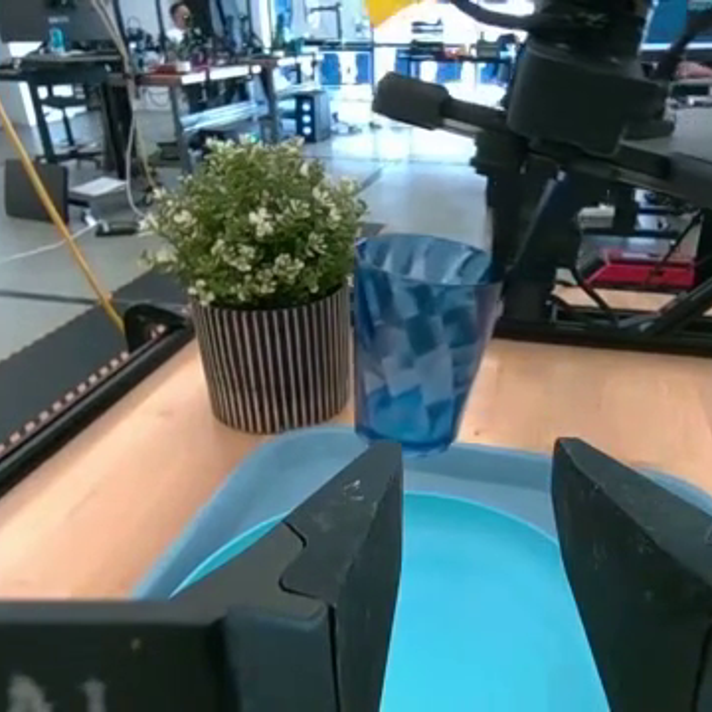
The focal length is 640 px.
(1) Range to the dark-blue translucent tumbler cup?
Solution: Close to 339 millimeters.
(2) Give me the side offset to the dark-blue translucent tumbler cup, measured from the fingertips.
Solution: It comes to 15 millimeters to the left.
